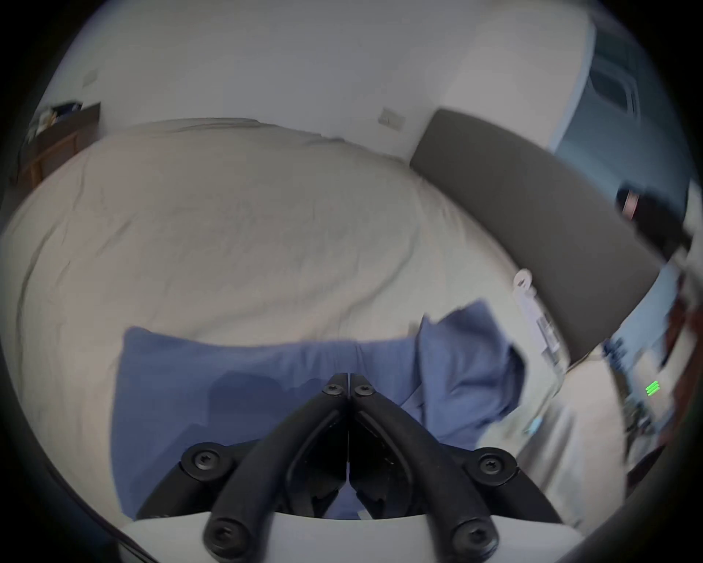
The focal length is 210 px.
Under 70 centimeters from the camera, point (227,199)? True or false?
True.
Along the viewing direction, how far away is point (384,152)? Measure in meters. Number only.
1.240
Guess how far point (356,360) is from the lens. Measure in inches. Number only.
7.4
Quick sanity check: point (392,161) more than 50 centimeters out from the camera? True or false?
True.
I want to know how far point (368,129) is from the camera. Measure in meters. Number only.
1.098
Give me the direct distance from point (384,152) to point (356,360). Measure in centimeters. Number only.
144.4
